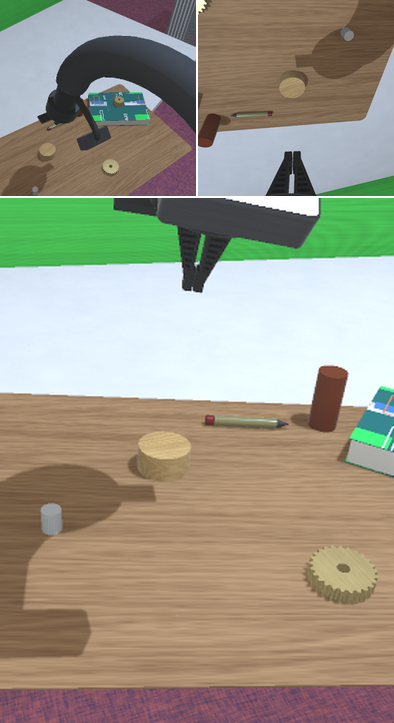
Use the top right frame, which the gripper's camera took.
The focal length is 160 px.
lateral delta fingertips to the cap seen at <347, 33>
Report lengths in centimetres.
right: 8.0 cm
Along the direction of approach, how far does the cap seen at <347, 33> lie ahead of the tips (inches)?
6.2 in
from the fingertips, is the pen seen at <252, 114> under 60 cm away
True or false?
true
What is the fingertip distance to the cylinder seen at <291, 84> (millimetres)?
163 mm
